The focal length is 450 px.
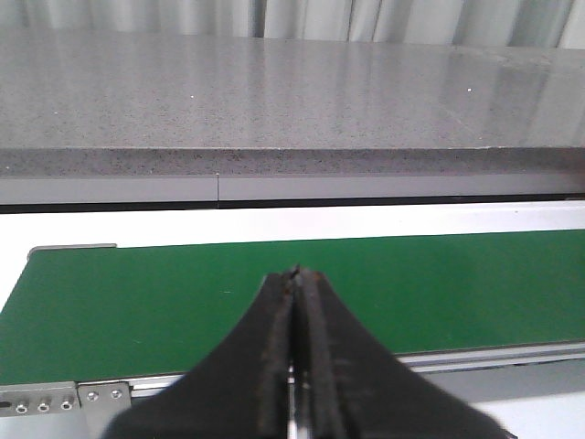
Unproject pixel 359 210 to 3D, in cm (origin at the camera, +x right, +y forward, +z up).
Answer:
(9.6, 64.4, -1.7)

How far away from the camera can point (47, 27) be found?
104.4cm

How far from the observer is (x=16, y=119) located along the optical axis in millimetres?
605

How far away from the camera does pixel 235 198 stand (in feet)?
2.07

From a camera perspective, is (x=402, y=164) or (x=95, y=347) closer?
(x=95, y=347)

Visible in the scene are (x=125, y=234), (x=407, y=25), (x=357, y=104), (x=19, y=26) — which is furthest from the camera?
(x=407, y=25)

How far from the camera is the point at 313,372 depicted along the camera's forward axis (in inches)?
3.02

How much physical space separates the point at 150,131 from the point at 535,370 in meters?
0.52

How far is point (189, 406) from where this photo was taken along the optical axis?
0.06 m

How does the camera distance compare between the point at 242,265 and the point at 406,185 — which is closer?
the point at 242,265

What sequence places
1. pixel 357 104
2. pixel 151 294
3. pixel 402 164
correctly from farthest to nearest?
pixel 357 104, pixel 402 164, pixel 151 294

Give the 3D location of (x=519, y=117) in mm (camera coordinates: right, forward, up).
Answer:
(369, 737, 133)

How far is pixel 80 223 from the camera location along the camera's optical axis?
57.8cm

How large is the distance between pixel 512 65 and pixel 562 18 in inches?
12.84

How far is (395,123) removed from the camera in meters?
0.68

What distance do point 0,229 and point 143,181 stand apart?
0.583 ft

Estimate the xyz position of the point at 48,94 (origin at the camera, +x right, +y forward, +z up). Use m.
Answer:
(-0.371, 0.687, 0.159)

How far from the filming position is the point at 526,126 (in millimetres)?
702

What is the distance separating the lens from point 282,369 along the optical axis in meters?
0.08

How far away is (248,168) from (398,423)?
0.55 m

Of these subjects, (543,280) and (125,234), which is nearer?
(543,280)

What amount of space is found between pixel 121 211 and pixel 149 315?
0.28m

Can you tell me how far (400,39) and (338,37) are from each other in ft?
0.61
